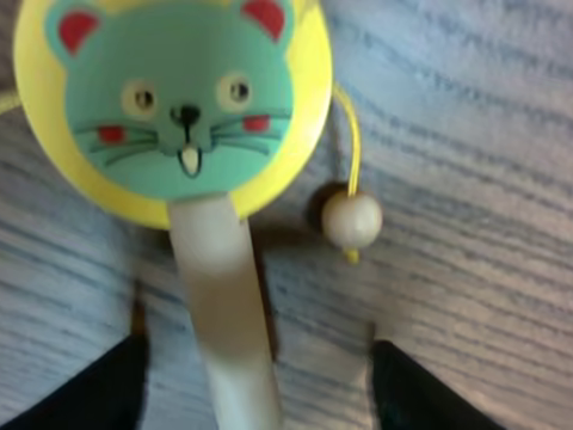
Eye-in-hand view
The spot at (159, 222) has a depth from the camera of 6.8 centimetres.
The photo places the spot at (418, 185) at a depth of 8.6 centimetres.
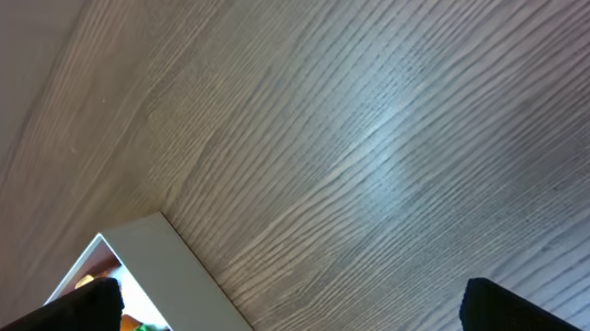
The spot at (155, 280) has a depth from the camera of 37.3 centimetres.
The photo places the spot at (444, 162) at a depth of 32.3 centimetres.
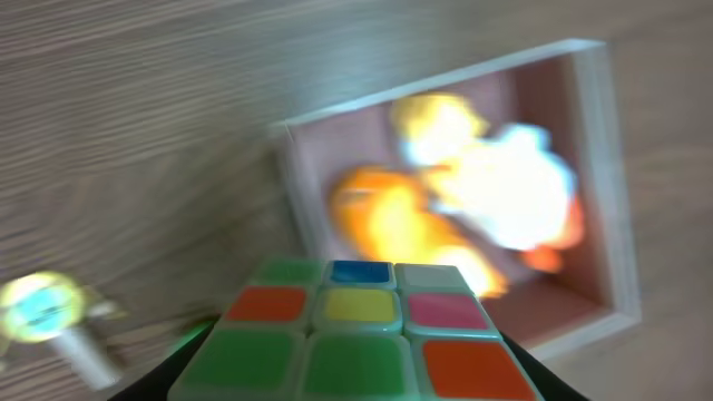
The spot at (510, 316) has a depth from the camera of 29.9 centimetres.
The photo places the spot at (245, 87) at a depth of 27.3 centimetres.
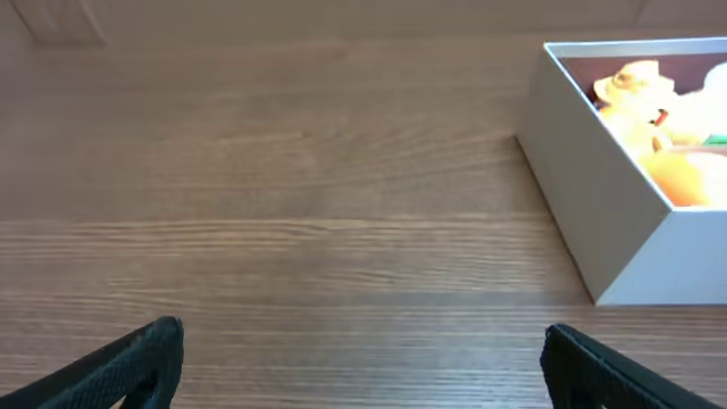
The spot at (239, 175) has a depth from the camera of 34.5 centimetres.
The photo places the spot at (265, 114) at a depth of 41.8 centimetres.
